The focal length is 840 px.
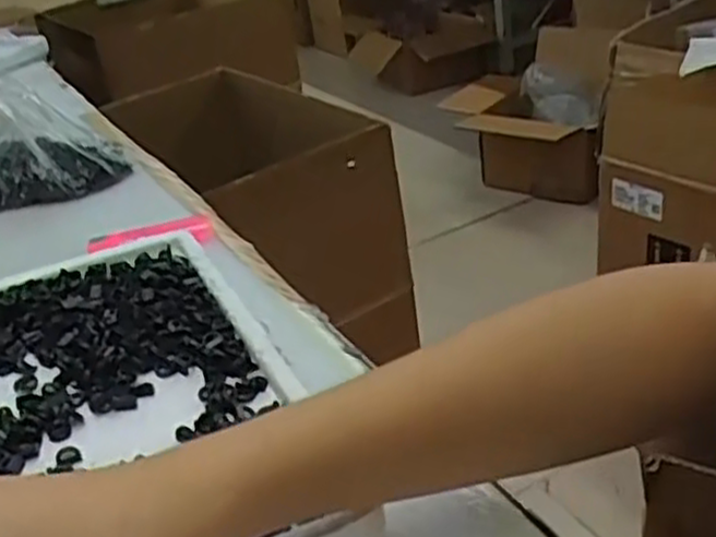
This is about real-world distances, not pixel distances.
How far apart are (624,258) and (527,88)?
3.020 feet

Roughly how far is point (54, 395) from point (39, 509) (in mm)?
161

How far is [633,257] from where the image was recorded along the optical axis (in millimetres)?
1364

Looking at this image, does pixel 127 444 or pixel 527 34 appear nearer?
pixel 127 444

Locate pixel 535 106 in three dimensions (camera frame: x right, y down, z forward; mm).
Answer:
(456, -417, 2163)

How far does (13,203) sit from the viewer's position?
0.629 metres

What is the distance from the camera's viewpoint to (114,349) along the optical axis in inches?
15.59

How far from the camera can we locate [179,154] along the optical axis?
48.83 inches

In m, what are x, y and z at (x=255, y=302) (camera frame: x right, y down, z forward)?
(-0.053, 0.018, 0.430)

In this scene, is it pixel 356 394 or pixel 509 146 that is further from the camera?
pixel 509 146

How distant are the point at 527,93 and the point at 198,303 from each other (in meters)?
1.886

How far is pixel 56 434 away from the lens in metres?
0.353

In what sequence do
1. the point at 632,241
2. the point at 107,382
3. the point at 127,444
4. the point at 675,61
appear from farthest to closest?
the point at 632,241
the point at 675,61
the point at 107,382
the point at 127,444

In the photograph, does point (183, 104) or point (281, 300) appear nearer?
point (281, 300)

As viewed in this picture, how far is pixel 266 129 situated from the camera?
1114 millimetres

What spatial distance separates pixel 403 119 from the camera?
2.462 m

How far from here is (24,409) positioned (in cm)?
36.0

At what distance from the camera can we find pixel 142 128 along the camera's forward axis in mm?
1240

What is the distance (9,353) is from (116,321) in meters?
0.054

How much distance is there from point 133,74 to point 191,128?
538 millimetres

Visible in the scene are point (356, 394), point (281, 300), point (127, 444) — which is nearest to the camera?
point (356, 394)

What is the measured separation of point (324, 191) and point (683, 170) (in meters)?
0.582

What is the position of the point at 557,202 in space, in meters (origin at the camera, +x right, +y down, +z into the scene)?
(0.469, -0.155, 1.979)
